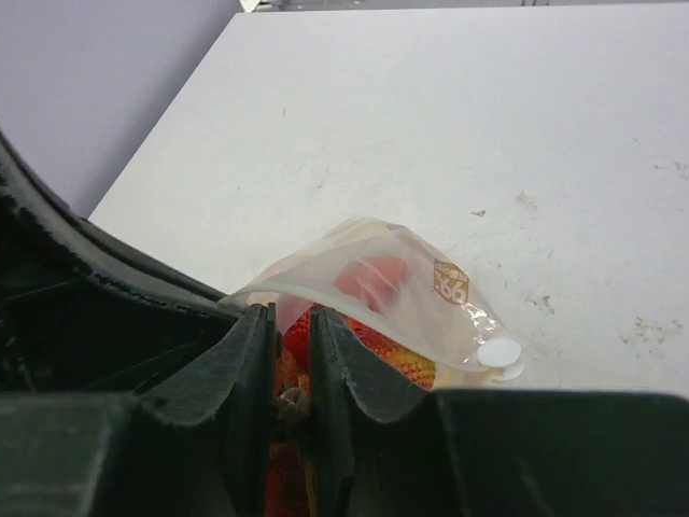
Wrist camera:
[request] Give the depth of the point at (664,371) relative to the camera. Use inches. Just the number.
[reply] 12.6
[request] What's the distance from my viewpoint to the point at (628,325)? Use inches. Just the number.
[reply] 13.4
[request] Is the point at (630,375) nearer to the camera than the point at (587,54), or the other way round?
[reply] point at (630,375)
